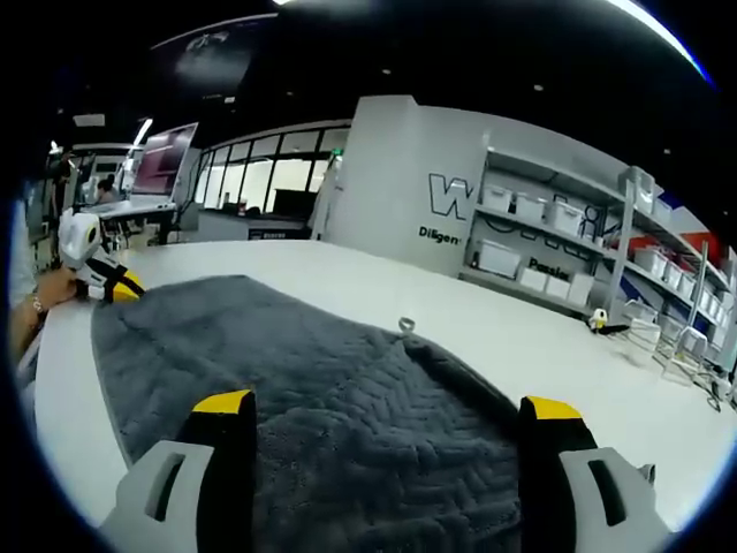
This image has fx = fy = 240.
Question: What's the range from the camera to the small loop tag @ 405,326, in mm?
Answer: The camera is 355 mm from the small loop tag @ 405,326.

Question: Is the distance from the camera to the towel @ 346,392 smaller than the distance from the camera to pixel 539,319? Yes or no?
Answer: Yes.

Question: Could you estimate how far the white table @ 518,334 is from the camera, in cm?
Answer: I'd estimate 46.9 cm.

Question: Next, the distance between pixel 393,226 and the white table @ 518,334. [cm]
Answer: It's about 248.7 cm.

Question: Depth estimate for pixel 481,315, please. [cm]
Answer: 56.2 cm.

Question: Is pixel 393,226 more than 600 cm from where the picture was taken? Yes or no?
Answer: No.

